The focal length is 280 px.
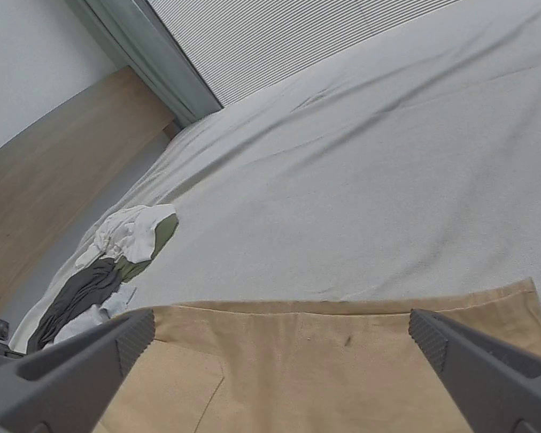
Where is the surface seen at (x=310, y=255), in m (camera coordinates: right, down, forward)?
(0.045, 0.043, 0.309)

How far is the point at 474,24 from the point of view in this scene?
0.453m

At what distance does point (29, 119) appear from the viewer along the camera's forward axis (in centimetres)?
88.6

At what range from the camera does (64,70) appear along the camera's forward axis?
102.5 centimetres

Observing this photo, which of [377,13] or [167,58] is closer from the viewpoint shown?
[377,13]

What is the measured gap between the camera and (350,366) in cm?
19.6

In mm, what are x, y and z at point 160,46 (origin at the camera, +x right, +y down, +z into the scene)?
(-538, -792, 1118)

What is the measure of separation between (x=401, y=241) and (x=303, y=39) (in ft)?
3.670

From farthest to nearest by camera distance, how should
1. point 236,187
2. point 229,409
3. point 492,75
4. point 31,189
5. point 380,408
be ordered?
point 31,189, point 236,187, point 492,75, point 229,409, point 380,408

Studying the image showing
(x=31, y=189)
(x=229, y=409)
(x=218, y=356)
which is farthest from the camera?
(x=31, y=189)

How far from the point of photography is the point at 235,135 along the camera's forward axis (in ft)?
2.681

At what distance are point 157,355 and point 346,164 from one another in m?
0.346

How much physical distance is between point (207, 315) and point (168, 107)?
54.33 inches

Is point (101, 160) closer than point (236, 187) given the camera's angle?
No

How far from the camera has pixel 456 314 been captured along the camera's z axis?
16.8 cm

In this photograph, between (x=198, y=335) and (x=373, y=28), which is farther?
(x=373, y=28)

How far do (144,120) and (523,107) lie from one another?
1445mm

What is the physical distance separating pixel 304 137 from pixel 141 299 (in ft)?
1.385

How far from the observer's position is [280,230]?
0.370 m

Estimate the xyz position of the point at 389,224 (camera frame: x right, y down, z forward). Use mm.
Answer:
(122, 10, 271)

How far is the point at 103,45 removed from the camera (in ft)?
3.795

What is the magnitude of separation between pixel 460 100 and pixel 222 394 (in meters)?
0.463

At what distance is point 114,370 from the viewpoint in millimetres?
74
